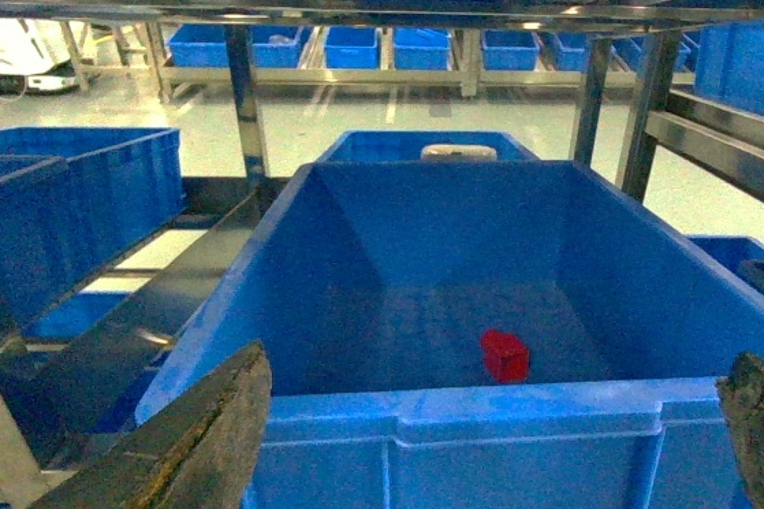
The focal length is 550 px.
(1) Does the red block lie on the left-hand or right-hand side of the gripper?
Solution: Right.
(2) Forward distance along the gripper's pointing direction, fingertips to the red block (millimeters)?
Solution: 327 mm.
